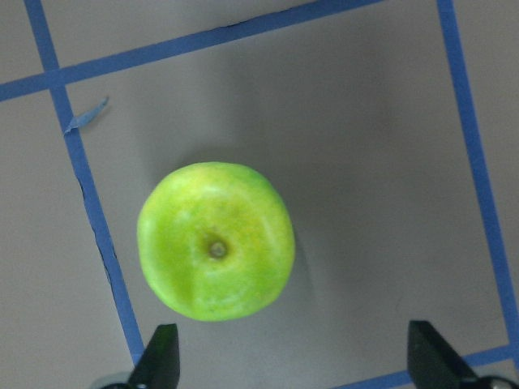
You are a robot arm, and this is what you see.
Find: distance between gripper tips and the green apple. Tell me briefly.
Around 5.6cm to the green apple.
